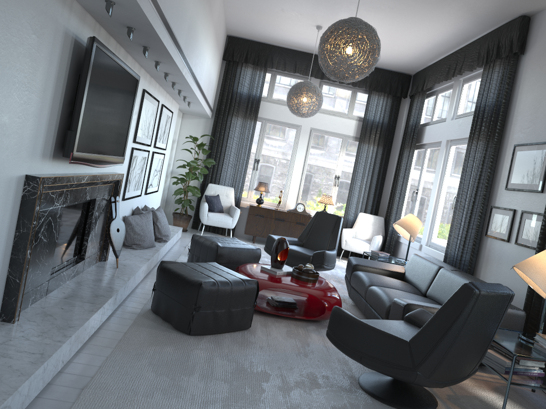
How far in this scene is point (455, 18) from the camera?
538 centimetres

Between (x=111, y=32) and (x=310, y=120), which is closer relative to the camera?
(x=111, y=32)

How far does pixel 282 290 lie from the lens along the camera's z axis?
186 inches

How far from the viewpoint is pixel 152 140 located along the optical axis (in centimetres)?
528

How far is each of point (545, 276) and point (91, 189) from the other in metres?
3.12

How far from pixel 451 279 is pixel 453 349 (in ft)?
5.80

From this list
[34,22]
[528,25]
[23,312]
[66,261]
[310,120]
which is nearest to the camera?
[34,22]

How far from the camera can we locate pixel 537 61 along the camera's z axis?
15.3 feet

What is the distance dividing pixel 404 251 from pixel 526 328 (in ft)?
10.9

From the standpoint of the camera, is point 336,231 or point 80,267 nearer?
point 80,267

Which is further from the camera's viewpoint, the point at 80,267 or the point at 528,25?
the point at 528,25

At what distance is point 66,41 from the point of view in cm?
257

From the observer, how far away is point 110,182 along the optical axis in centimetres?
377

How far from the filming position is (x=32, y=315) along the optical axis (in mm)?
2580

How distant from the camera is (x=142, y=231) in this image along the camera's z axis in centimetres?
482

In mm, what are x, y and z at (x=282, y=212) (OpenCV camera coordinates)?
(151, 432, 7650)

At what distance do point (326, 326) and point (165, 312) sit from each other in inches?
54.0

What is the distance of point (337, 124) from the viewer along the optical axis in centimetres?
816

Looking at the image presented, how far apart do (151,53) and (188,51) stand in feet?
2.40

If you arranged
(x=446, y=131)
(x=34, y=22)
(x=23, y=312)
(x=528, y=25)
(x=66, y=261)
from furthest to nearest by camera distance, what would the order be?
(x=446, y=131) → (x=528, y=25) → (x=66, y=261) → (x=23, y=312) → (x=34, y=22)

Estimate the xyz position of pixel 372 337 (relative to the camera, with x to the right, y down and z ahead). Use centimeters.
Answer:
(55, 84, 261)

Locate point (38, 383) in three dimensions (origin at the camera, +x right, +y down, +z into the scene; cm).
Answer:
(-101, 86, 205)

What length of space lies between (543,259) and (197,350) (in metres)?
2.30
